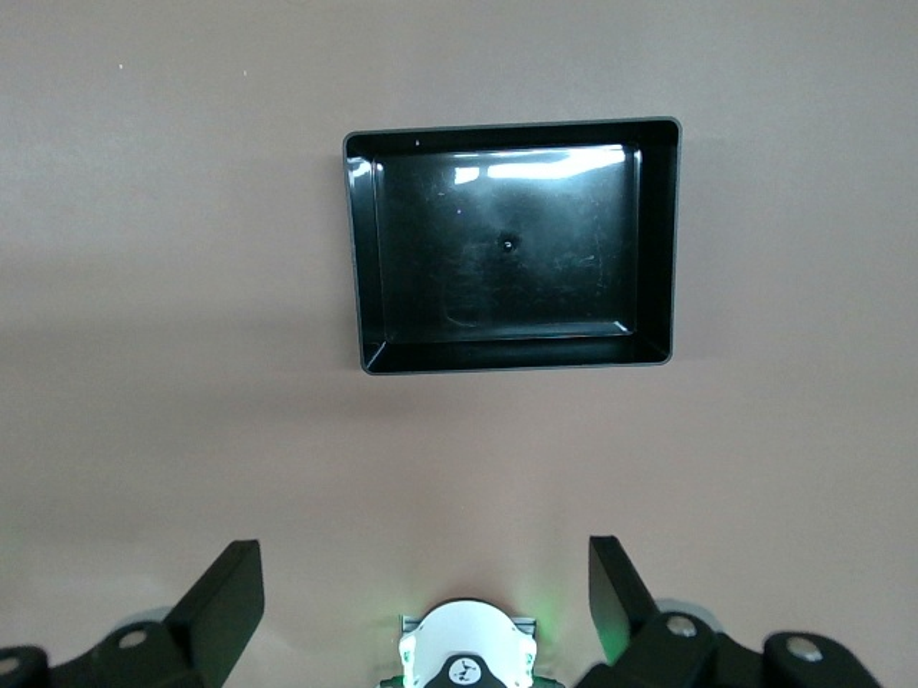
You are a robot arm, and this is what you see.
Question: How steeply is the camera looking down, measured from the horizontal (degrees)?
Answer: 77°

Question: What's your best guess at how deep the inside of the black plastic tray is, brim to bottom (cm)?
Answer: 7 cm

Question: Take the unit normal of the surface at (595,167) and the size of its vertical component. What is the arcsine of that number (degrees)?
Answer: 90°

